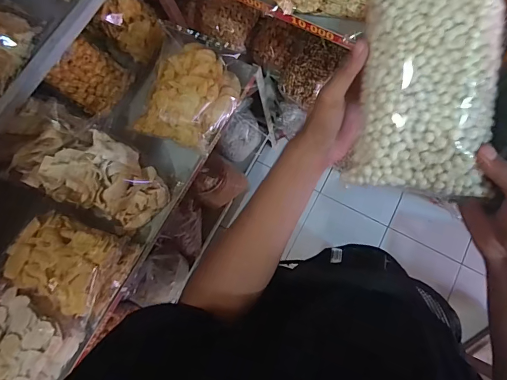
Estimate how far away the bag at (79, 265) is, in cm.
79.0
